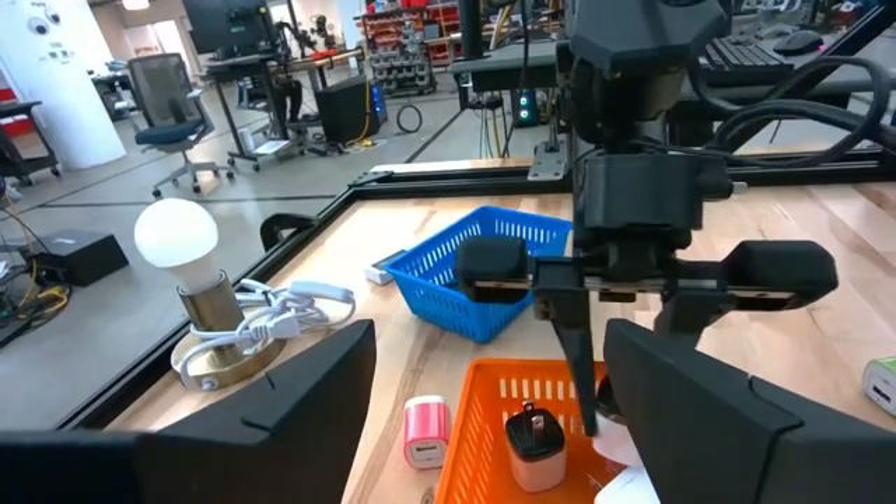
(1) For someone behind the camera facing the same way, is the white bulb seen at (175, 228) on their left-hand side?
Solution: Yes.
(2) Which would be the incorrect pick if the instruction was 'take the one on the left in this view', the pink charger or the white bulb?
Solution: The pink charger.
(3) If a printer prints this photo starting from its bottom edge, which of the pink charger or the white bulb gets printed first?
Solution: The pink charger.
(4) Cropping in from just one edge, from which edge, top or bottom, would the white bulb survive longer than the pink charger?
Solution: Bottom.
